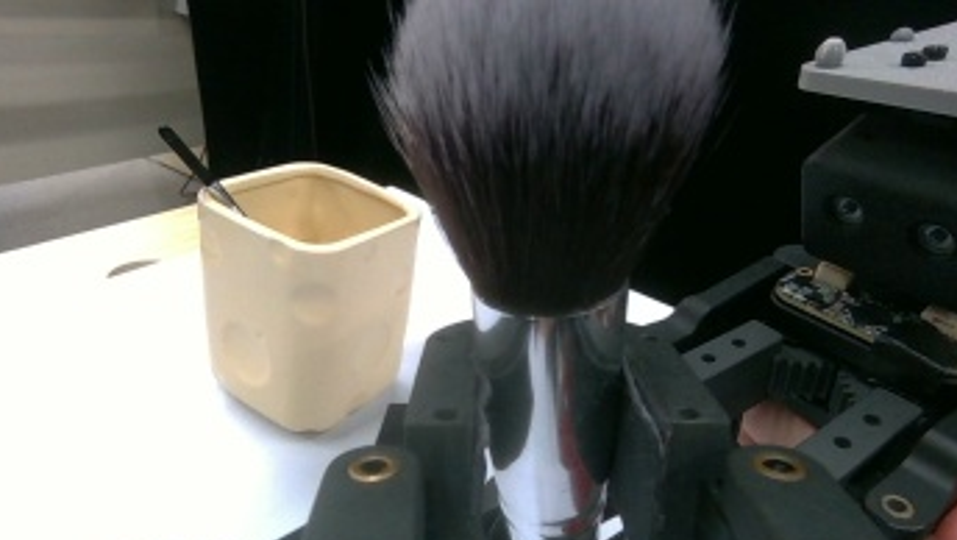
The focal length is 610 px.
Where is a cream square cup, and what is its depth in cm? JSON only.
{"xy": [304, 299], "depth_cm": 25.4}
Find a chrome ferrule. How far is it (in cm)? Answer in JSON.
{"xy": [549, 418], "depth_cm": 7.8}
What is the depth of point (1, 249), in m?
1.422
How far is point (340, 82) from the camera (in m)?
1.232
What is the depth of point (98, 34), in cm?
132.3
